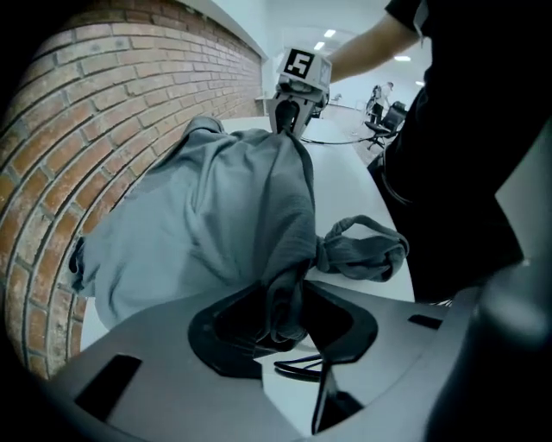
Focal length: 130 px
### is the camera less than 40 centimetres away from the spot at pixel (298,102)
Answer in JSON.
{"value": true}

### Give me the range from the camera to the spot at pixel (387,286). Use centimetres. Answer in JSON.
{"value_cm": 12.5}

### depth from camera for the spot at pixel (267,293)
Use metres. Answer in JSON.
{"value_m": 0.090}

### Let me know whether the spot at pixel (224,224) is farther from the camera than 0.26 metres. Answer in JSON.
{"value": false}

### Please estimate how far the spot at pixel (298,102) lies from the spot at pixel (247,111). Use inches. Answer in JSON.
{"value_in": 58.8}

